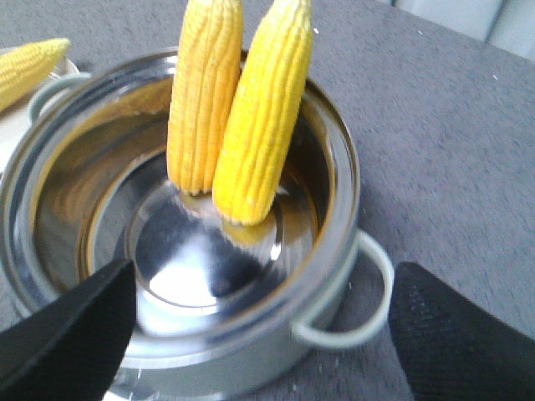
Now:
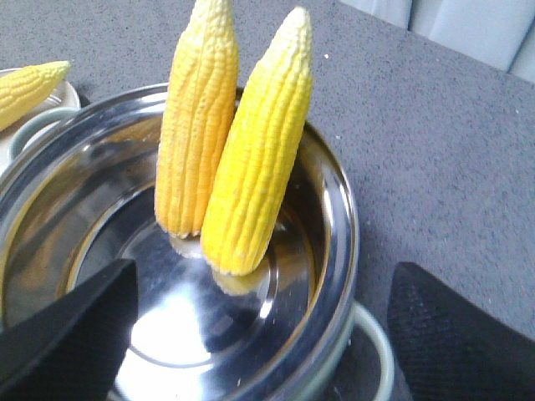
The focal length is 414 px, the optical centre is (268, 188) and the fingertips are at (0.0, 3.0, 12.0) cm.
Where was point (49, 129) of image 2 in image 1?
[66, 93]
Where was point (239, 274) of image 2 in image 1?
[249, 223]
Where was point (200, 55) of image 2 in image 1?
[209, 14]
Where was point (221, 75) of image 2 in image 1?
[229, 33]
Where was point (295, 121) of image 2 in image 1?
[299, 74]
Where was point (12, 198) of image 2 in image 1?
[34, 157]
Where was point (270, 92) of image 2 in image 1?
[275, 45]
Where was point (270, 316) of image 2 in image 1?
[277, 264]
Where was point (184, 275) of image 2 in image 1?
[196, 229]
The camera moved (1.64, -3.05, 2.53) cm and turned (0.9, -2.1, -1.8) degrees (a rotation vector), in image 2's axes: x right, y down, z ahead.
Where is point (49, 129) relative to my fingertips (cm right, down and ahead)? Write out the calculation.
Same point in image 1: (66, 93)
Lens distortion: small
With the camera's turn undone = (66, 93) rotated by (-0.9, 2.1, 1.8) degrees = (88, 95)
Parallax in x = 88 − 49 = 39 px
Pixels from centre = 88 − 268 = -180 px
Depth = (focal length × move right − pixels from centre × move ahead) ÷ parallax = (414 × 1.64 − (-180) × 2.53) ÷ 39 = (678.96 − (-455.4)) ÷ 39 = 1134.36 ÷ 39 = 29.1 cm
Right of the camera = (x − centre x) × depth ÷ focal length = (49 − 268) × 29.1 ÷ 414 = -15.4 cm
Down from the camera = (y − centre y) × depth ÷ focal length = (129 − 188) × 29.1 ÷ 414 = -4.1 cm
Offset = (right, down, depth) − fingertips = (-15.4, -4.1, 29.1) − (0.0, 3.0, 12.0) = (-15.4, -7.1, 17.1) cm
Would closing now pinch that exact spot? no
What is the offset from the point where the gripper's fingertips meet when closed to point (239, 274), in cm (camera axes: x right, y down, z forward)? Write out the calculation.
Same point in image 1: (249, 223)
Lens distortion: small
With the camera's turn undone = (249, 223) rotated by (-0.9, 2.1, 1.8) degrees = (263, 229)
Parallax in y = 229 − 274 = -45 px
Pixels from centre = 229 − 188 = 41 px
Depth = (focal length × move down − pixels from centre × move ahead) ÷ parallax = (414 × (-3.05) − 41 × 2.53) ÷ (-45) = (-1262.7 − 103.73) ÷ (-45) = -1366.43 ÷ (-45) = 30.4 cm
Right of the camera = (x − centre x) × depth ÷ focal length = (239 − 268) × 30.4 ÷ 414 = -2.1 cm
Down from the camera = (y − centre y) × depth ÷ focal length = (274 − 188) × 30.4 ÷ 414 = 6.3 cm
Offset = (right, down, depth) − fingertips = (-2.1, 6.3, 30.4) − (0.0, 3.0, 12.0) = (-2.1, 3.3, 18.4) cm
Would closing now pinch that exact spot? no
